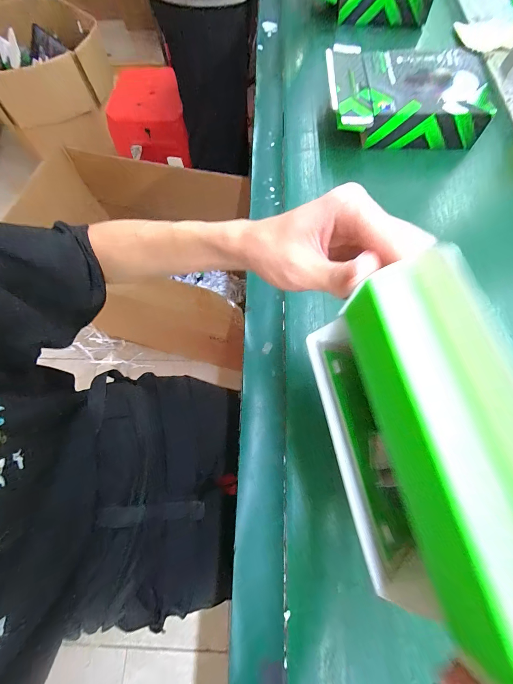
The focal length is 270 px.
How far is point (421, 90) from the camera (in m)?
0.420
